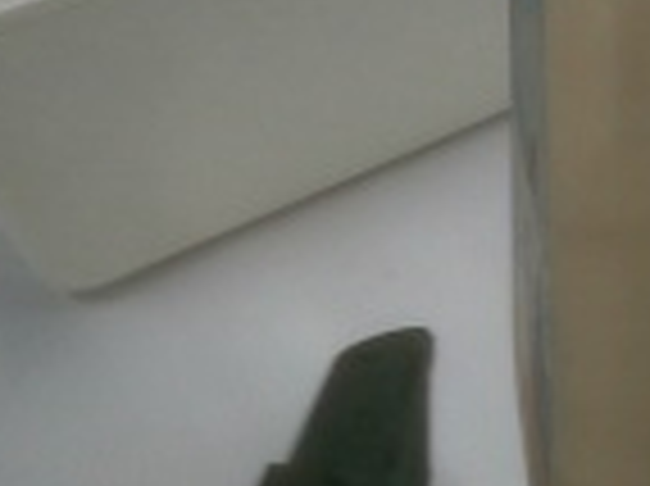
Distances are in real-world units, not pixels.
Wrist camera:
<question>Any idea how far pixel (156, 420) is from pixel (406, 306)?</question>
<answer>The distance separating pixel (156, 420) and pixel (406, 306) is roughly 3.0 in.</answer>
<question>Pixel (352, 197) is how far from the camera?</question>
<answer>The camera sees pixel (352, 197) at a depth of 13.3 in.</answer>
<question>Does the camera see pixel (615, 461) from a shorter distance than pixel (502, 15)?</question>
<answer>Yes</answer>
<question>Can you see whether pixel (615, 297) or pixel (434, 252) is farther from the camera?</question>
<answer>Between pixel (615, 297) and pixel (434, 252), the object deeper in the scene is pixel (434, 252).</answer>
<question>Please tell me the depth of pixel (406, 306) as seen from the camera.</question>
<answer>The camera sees pixel (406, 306) at a depth of 11.3 in.</answer>
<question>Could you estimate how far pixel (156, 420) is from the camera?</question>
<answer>Relative to the camera, pixel (156, 420) sits at a depth of 10.9 in.</answer>
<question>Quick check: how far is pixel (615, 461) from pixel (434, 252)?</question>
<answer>Taking depth into account, pixel (615, 461) and pixel (434, 252) are 8.4 in apart.</answer>
